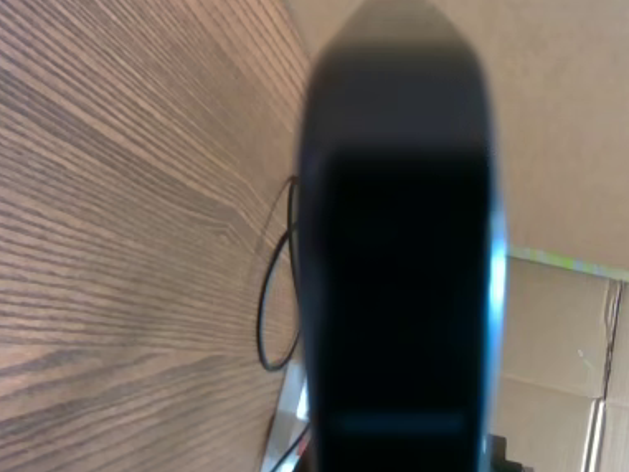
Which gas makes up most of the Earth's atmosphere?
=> Nitrogen makes up most of the Earth's atmosphere.
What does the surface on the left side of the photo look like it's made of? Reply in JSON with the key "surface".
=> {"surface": "wood"}
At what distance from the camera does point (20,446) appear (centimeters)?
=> Somewhere near 24.8 cm.
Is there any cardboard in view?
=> Yes, there is.
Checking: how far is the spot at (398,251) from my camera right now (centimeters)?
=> About 5.3 cm.
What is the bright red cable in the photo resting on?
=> The cable isn't red but black, and it rests on a wood-grain surface.
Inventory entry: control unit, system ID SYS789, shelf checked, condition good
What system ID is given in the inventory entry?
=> SYS789
